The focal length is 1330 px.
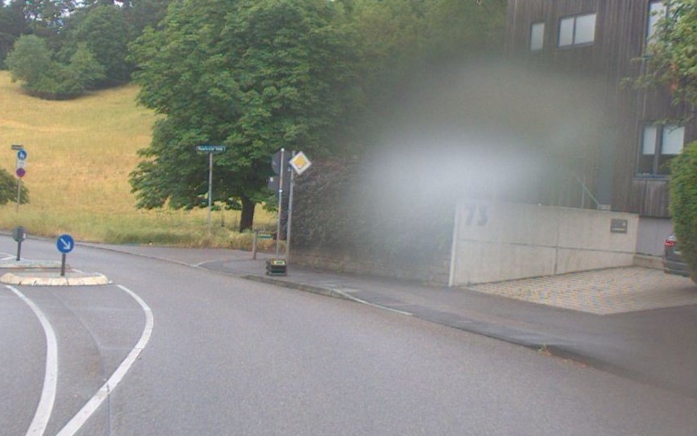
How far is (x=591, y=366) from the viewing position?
15.3 metres

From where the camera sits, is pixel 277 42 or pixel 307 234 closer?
pixel 307 234

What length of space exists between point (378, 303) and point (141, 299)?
4.67m

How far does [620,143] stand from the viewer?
33799 millimetres

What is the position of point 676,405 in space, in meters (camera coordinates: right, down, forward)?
(3.00, 1.63, 12.18)

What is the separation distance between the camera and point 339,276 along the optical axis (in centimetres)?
3332

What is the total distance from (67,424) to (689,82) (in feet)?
30.0

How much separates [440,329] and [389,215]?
36.9ft

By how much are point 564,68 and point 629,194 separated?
186 inches

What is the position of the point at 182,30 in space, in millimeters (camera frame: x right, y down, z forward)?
(-7282, -7859, 58322)

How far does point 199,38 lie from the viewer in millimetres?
55194

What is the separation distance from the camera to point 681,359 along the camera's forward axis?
49.8ft

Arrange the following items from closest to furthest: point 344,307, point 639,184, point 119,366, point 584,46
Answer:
point 119,366, point 344,307, point 639,184, point 584,46

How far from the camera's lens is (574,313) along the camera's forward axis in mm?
23540

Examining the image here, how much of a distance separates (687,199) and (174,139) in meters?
38.4

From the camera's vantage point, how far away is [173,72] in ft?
181

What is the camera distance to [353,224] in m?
33.9

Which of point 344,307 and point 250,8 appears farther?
point 250,8

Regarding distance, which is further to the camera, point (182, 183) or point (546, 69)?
point (182, 183)

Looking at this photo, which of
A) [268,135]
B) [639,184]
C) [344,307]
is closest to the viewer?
[344,307]

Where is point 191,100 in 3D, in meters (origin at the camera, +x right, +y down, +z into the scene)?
(-6.70, -4.77, 56.68)

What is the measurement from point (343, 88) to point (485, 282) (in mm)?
29048

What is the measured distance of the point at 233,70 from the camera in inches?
2358
